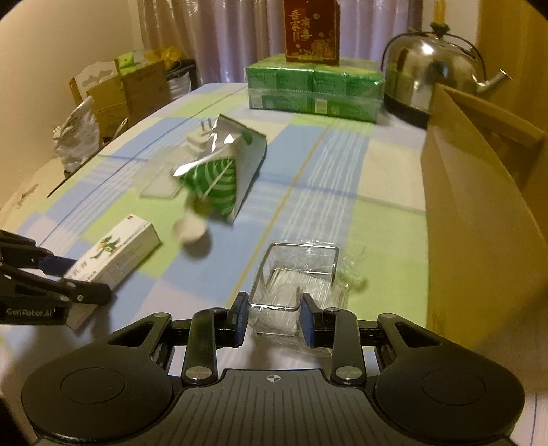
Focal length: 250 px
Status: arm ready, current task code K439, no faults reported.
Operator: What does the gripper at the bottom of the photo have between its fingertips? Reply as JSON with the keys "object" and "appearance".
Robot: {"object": "small package", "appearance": "clear and white, with a shiny plastic look"}
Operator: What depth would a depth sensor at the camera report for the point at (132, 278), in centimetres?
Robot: Roughly 21.1 cm
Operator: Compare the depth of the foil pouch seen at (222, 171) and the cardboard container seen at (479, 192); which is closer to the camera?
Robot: The cardboard container
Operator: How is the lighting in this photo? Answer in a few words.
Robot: Bright, with reflections on the table
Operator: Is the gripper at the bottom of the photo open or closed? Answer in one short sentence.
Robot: The gripper is partly closed, with its fingertips on either side of an object.
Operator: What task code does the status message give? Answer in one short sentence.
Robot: The current task code is K439.
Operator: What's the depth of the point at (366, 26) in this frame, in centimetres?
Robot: Roughly 94.5 cm
